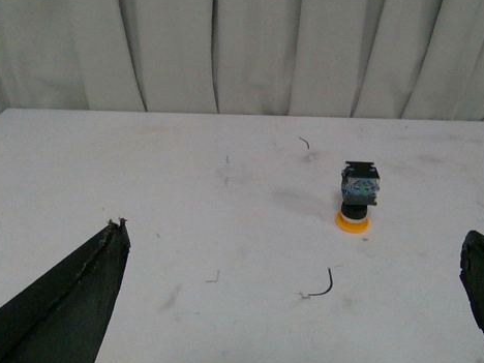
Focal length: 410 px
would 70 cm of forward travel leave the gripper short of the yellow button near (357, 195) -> No.
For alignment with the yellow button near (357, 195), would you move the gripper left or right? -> Right.
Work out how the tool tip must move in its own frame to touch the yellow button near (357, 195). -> 10.5 cm right, then 20.4 cm down, then 27.6 cm forward.
